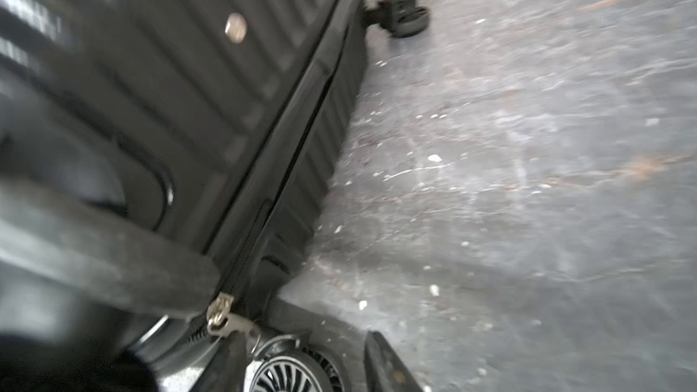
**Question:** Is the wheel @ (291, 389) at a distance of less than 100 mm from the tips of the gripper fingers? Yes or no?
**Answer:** yes

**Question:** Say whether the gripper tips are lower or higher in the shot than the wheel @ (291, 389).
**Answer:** higher

